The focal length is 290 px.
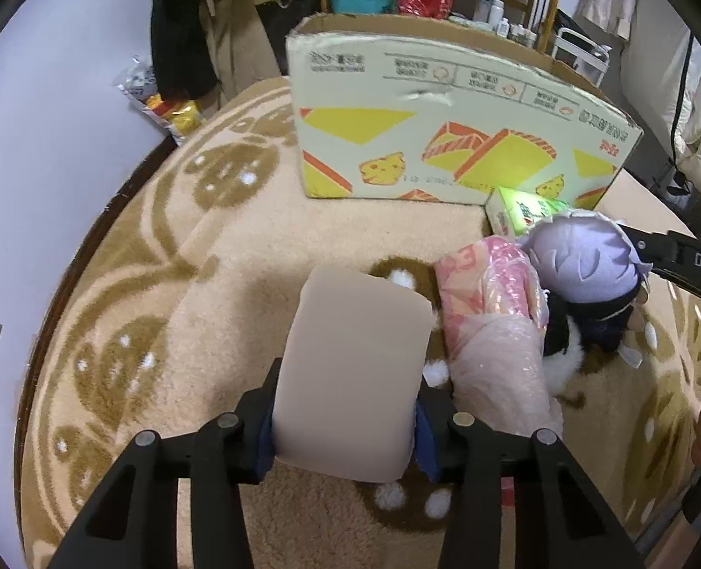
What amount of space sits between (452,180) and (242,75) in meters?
0.912

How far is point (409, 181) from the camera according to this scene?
17.8 centimetres

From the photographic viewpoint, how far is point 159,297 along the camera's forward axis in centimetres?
17.6

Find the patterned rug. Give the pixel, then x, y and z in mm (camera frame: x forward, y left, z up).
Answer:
(163,276), at (183, 140, 7)

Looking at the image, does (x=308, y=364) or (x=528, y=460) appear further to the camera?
(x=308, y=364)

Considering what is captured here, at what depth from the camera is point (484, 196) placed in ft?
0.600

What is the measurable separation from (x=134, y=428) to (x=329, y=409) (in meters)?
0.139

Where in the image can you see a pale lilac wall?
(46,150)

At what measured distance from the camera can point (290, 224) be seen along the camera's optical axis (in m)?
0.186

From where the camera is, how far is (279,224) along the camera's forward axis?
18.6 centimetres

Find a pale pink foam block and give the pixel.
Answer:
[354, 374]

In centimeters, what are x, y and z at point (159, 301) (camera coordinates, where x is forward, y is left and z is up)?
(17.5, 13.7, -1.1)

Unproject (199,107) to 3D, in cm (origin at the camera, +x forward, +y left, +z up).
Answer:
(70.8, 48.1, 57.8)

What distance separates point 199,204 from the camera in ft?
0.695

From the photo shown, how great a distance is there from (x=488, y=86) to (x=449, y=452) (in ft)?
0.530

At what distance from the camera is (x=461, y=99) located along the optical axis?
12.1 cm

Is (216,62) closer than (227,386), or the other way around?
(227,386)

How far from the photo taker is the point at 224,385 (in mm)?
138

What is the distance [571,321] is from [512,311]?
51mm

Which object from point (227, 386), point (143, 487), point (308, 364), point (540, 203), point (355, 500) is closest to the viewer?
point (143, 487)
